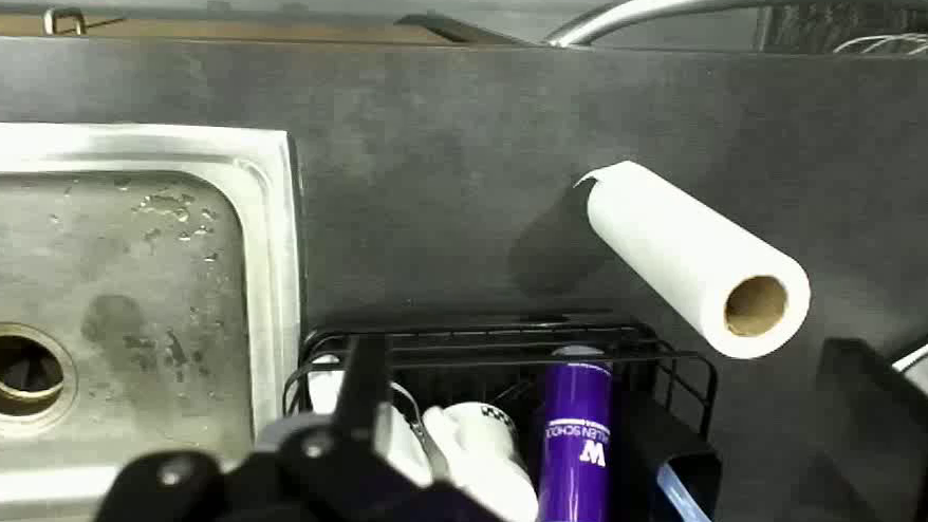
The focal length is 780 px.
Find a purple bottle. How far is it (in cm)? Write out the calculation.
Pixel: (571, 511)
Edge pixels: (544, 455), (607, 459)
Apparent size = √((607 − 544)² + (459 − 455)²) = 63 px
True size ≈ 4.4 cm
Distance from the camera = focal length × true size ÷ apparent size = 780 × 4.4 ÷ 63 = 54.5 cm
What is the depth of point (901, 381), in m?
0.14
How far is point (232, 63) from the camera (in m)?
0.54
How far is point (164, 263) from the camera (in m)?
0.71
